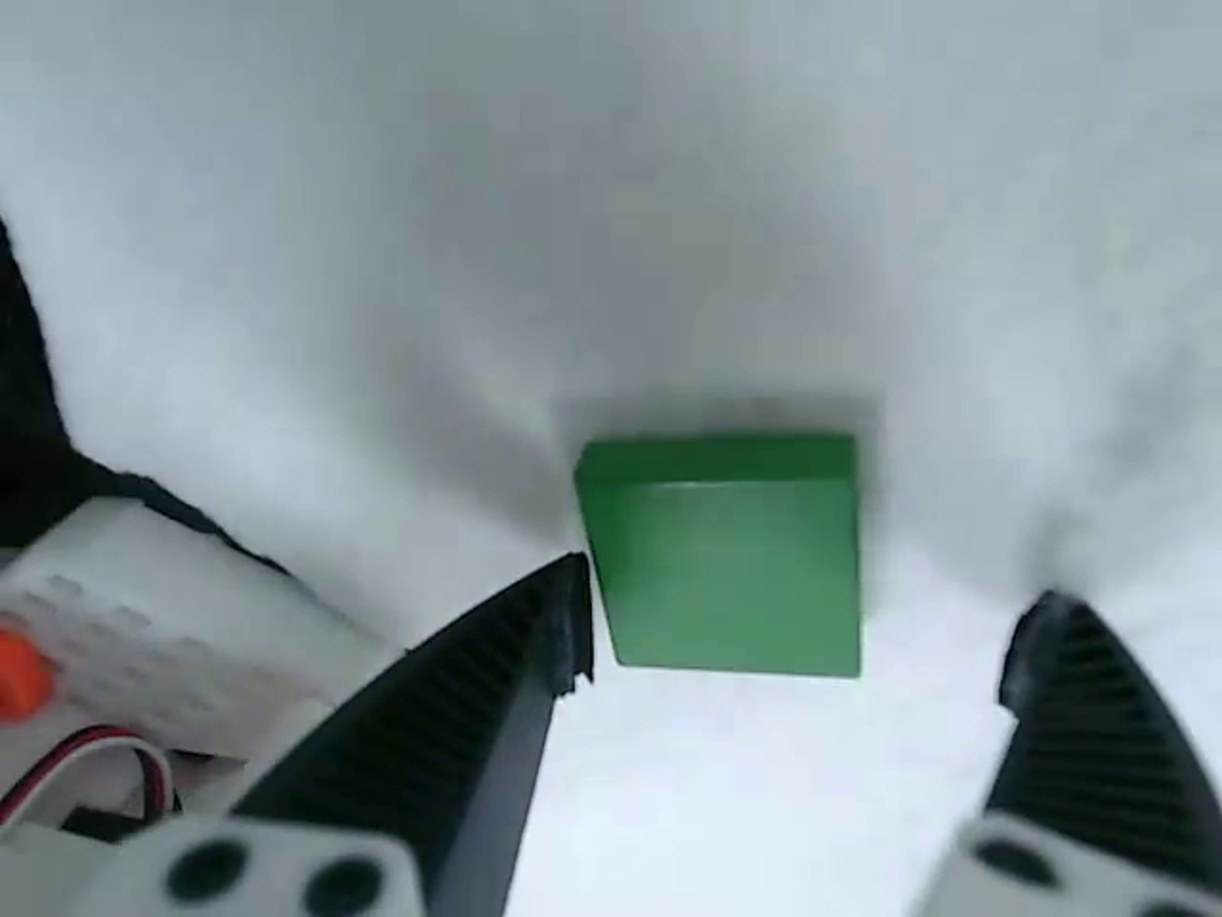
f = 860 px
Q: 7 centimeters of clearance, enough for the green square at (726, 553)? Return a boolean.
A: true
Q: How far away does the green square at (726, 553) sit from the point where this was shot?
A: The camera is 0.113 meters from the green square at (726, 553).
